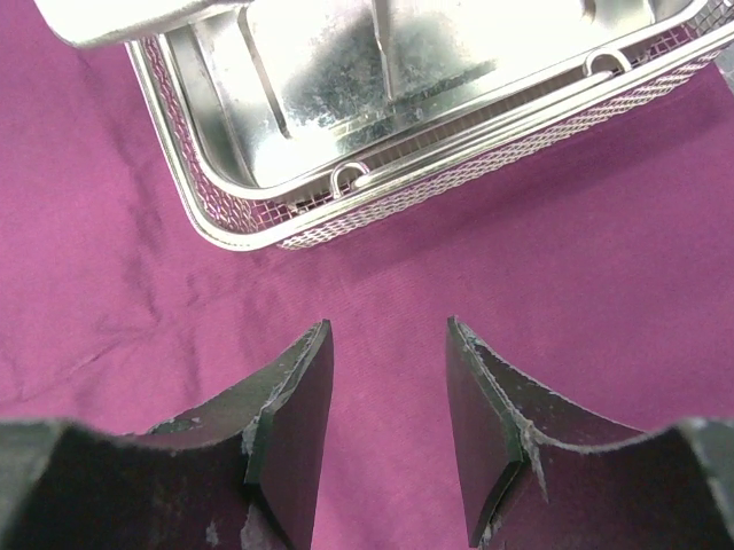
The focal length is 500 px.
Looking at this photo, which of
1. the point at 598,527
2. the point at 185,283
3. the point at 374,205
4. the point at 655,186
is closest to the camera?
the point at 598,527

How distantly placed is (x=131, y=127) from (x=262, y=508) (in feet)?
0.890

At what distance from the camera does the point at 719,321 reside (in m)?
0.234

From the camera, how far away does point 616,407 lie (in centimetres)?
23.8

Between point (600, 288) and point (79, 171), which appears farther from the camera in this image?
point (79, 171)

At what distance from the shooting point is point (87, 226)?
0.282m

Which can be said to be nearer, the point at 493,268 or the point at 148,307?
the point at 493,268

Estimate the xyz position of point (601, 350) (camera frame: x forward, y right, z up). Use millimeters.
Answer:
(241, 117, -37)

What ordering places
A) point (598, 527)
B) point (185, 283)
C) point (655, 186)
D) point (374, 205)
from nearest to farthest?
point (598, 527) < point (374, 205) < point (655, 186) < point (185, 283)

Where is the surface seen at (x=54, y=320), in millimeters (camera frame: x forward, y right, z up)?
(281, -172, -25)

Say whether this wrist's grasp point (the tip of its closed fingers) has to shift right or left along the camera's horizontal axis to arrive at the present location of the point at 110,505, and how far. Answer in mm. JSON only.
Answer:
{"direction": "left", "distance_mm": 26}

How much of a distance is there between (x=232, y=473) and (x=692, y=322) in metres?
0.252

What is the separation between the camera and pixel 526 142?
0.703ft

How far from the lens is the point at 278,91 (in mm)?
270

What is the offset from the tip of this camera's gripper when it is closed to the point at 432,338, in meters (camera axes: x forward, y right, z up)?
(0.103, 0.028, -0.015)

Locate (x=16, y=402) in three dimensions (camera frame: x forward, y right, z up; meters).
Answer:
(0.280, -0.192, -0.070)

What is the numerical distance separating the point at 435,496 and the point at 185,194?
18.5cm

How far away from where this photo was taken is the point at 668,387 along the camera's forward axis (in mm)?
235

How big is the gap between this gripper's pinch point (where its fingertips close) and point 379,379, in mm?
111

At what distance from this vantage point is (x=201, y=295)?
0.270 m

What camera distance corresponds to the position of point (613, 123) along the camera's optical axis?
248 mm

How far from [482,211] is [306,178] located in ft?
0.311

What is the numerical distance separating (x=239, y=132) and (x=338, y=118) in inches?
2.18

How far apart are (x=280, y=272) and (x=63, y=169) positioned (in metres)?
0.140

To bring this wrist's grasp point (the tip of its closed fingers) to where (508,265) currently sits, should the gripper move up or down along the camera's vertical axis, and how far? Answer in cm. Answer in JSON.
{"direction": "up", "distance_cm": 2.2}

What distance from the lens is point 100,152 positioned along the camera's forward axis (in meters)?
0.285

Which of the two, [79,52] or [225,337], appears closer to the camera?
[225,337]
